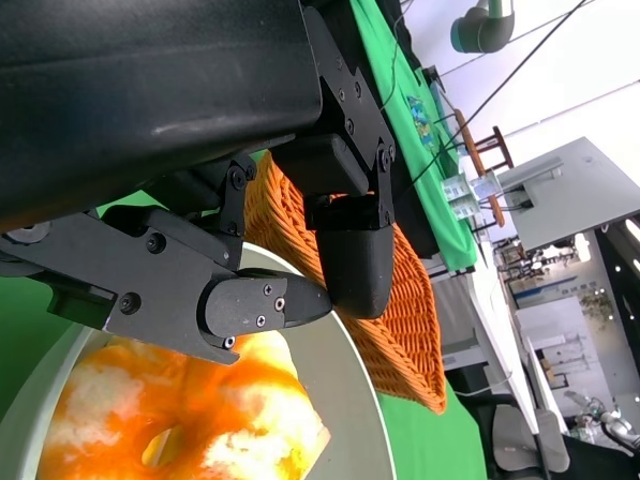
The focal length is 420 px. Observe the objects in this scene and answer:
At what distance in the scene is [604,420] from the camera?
197.0 cm

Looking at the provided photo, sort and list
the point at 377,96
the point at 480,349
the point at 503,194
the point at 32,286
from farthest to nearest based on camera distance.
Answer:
the point at 503,194, the point at 480,349, the point at 377,96, the point at 32,286

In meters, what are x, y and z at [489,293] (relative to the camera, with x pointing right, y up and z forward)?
(0.547, -0.171, 1.338)

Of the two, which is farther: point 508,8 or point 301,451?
point 508,8

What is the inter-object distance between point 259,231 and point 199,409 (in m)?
0.14

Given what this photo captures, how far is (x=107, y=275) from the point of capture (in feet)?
0.26

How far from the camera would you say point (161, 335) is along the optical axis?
90 mm

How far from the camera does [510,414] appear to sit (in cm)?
171.3

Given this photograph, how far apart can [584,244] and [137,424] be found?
5392 mm

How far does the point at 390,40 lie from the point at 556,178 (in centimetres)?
84.3

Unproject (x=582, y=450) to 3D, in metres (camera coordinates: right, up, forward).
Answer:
(1.179, -0.947, 1.830)

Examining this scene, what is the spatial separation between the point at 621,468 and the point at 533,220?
1.32m

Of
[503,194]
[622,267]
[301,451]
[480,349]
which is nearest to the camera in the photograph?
[301,451]

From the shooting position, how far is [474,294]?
1069 mm

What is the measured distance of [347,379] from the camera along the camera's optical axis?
0.897 ft

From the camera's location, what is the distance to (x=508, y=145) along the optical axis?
205.4 centimetres

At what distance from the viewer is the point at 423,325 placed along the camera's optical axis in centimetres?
47.6

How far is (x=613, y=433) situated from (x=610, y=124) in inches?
57.29

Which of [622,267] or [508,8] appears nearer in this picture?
[508,8]

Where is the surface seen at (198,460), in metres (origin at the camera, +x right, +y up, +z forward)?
(-0.043, -0.078, 0.149)

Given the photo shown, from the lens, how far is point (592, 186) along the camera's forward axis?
1302mm

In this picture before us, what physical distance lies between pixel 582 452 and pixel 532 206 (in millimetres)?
1228
